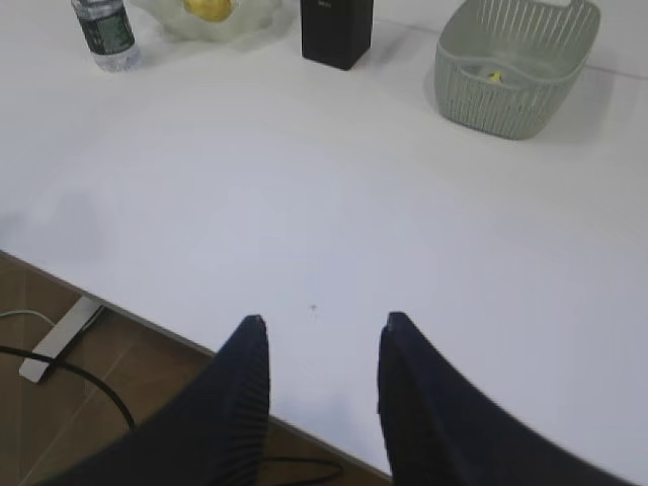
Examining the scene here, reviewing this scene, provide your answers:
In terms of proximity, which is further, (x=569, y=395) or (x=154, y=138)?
(x=154, y=138)

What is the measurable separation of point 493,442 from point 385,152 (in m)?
0.51

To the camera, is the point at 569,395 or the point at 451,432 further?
the point at 569,395

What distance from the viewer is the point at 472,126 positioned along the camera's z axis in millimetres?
589

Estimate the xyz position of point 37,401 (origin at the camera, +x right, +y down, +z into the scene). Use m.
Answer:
(-0.653, 0.405, 1.137)

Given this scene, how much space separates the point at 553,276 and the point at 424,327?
0.433 feet

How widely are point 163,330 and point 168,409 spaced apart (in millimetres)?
378

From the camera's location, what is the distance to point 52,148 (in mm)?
580

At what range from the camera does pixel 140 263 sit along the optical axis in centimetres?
47.1

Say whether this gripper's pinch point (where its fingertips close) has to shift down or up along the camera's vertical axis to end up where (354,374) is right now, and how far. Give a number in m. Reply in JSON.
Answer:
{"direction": "down", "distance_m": 0.095}

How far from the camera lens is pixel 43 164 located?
0.56 metres

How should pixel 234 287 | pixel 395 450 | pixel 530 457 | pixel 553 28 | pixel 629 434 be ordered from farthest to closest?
pixel 553 28, pixel 234 287, pixel 629 434, pixel 395 450, pixel 530 457

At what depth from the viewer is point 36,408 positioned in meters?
1.13

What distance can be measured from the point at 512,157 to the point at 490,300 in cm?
19.7

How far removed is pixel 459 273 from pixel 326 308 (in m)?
0.13

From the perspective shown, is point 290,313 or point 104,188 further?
point 104,188

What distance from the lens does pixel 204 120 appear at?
0.61 meters

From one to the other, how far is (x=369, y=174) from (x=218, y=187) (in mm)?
164

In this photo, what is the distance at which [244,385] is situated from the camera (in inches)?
3.46

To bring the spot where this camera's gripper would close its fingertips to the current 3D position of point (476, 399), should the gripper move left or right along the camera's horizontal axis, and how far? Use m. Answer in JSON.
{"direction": "right", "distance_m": 0.026}

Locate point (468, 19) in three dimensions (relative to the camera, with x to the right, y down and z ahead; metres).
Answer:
(0.182, -0.260, 0.639)

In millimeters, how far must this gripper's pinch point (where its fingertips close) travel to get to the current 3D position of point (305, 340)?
305

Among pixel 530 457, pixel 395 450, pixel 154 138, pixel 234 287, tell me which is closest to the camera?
pixel 530 457

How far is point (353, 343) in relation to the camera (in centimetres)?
41.3

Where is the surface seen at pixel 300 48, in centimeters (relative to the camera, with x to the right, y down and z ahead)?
(-3.7, -25.2, 71.8)

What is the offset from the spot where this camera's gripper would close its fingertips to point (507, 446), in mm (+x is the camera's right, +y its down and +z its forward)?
(26, 5, -54)

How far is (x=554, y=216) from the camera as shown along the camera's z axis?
0.50 meters
